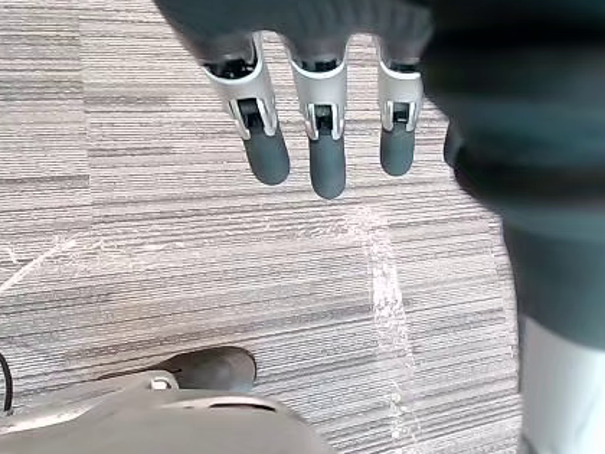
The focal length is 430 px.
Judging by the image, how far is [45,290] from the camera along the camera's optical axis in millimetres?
507

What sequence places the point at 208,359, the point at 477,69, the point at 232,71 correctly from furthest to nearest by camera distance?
the point at 208,359
the point at 232,71
the point at 477,69

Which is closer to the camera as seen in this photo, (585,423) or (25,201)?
(585,423)

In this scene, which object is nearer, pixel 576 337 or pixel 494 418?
pixel 576 337

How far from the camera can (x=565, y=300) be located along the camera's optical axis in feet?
0.18

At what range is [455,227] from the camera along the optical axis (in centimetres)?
60.6

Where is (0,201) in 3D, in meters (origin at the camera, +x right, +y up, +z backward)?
(-0.323, 0.027, -0.516)

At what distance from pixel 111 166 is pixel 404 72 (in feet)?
1.57

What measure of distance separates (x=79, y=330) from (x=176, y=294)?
0.10 meters

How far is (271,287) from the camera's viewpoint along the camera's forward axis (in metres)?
0.54

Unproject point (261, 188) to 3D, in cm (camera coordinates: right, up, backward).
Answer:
(-5.0, 4.9, -56.3)

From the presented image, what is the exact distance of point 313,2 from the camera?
0.07 m

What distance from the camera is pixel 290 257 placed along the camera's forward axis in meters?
0.55

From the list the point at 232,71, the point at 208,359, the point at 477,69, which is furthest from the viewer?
the point at 208,359

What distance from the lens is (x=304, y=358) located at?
53.5cm

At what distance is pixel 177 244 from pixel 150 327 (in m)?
0.10

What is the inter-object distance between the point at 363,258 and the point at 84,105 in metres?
0.38

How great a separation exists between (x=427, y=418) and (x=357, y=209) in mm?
295

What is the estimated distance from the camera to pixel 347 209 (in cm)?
57.9

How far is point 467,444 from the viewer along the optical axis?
1.822 feet

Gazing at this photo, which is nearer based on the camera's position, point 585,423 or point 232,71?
point 585,423

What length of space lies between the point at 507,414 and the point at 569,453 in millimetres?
612

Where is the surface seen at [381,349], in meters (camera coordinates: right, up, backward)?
(0.104, -0.162, -0.555)
